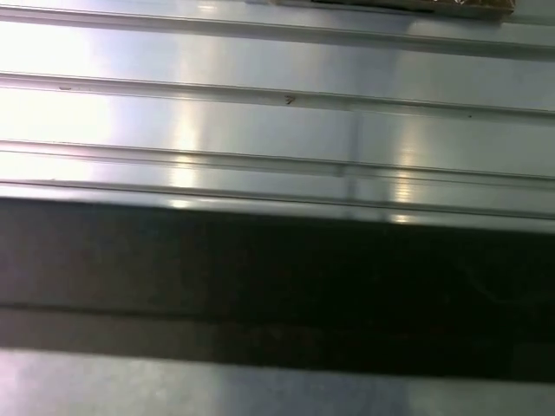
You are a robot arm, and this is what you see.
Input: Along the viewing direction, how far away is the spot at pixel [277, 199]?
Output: About 20.9 centimetres from the camera.
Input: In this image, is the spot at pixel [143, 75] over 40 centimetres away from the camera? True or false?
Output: False
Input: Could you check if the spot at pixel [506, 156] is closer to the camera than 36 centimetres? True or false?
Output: True
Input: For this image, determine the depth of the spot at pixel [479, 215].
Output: That's 20.7 centimetres.
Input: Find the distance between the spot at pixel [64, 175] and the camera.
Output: 20.4 centimetres or so.
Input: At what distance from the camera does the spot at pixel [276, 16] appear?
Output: Depth: 20.8 centimetres.
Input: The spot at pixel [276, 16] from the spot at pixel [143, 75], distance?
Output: Somewhere around 8.9 centimetres.
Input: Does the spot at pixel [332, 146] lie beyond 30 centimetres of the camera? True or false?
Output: False
